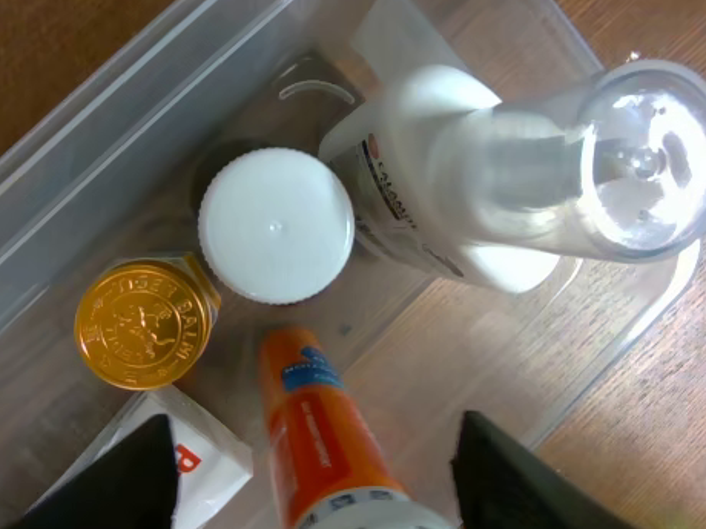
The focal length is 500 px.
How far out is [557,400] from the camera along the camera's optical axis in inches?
9.74

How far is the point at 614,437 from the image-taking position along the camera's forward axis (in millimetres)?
257

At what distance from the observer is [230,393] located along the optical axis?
0.695 feet

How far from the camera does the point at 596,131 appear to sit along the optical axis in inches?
3.07

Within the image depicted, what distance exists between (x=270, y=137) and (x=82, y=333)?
10.6 cm

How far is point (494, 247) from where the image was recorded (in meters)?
0.12

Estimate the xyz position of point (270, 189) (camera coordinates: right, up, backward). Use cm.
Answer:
(-1.5, 1.4, -9.2)

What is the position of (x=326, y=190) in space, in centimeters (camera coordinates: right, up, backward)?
(-0.5, 1.4, -9.4)

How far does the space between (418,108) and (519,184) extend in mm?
33

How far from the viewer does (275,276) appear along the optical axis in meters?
0.09

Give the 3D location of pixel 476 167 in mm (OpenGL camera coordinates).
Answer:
(25, 19, -102)

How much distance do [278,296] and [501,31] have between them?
0.19m

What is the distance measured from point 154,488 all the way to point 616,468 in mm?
252

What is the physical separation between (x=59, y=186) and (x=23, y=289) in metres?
0.08

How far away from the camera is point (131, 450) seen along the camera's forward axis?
0.249ft

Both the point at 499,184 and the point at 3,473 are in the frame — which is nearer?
the point at 499,184

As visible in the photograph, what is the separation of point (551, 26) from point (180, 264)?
0.631 feet

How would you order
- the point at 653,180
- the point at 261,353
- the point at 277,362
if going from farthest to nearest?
the point at 261,353 → the point at 277,362 → the point at 653,180

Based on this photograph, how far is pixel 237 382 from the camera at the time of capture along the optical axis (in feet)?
0.69

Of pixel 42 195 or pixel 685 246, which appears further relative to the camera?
pixel 42 195

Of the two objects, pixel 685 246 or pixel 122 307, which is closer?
pixel 685 246

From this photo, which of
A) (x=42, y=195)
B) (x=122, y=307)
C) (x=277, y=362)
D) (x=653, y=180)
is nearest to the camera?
(x=653, y=180)

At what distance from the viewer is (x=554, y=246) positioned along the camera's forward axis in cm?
9.4
